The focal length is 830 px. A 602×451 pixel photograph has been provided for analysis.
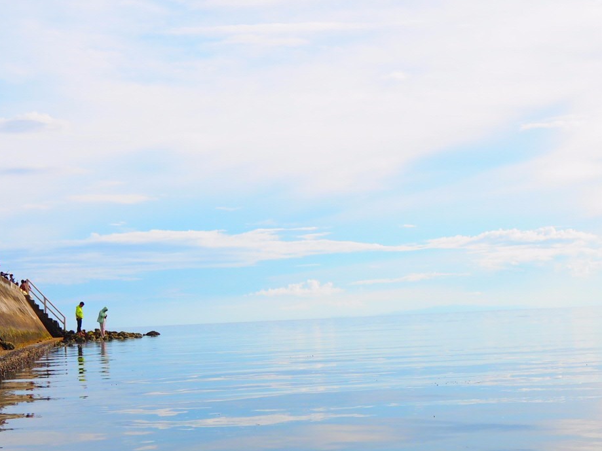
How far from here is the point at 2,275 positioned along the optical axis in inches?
1504

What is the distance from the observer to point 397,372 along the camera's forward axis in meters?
18.1

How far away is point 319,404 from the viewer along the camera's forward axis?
1218 centimetres

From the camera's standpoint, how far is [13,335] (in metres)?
26.5

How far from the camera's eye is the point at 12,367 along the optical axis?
58.2 feet

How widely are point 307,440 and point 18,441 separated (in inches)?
119

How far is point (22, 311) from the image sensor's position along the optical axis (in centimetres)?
3446

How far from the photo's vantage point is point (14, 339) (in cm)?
2659

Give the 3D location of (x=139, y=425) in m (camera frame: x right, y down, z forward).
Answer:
(-1.97, 2.44, 9.85)

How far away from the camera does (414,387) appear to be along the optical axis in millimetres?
14543

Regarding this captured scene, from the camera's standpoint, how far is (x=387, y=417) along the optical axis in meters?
10.3

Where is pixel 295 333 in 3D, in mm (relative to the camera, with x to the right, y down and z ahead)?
(-434, 7938, 60019)

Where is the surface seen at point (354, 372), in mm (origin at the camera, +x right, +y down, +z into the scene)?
(1164, 3314, 18451)
